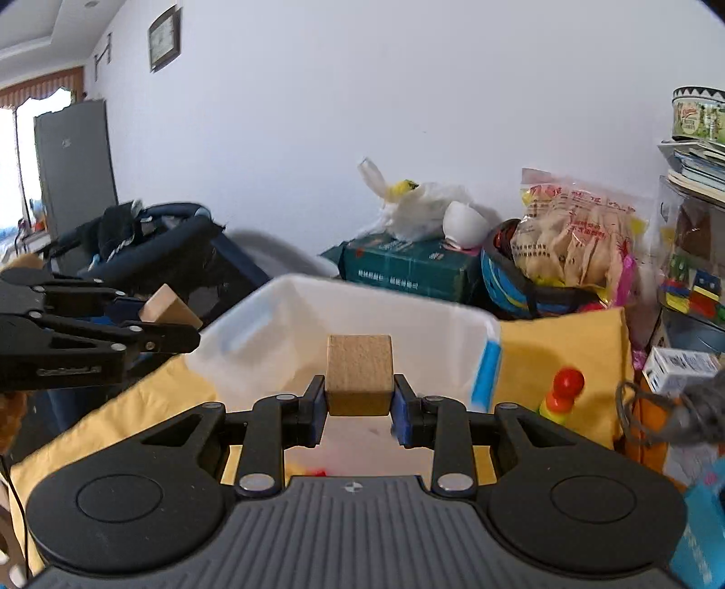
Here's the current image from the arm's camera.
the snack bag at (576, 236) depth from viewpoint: 0.413 m.
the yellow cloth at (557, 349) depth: 0.366 m.
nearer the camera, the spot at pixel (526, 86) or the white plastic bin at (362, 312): The white plastic bin at (362, 312).
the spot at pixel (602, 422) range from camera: 0.290 m.
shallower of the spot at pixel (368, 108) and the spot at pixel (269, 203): The spot at pixel (368, 108).
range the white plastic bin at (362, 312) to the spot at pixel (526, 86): 0.517 m.
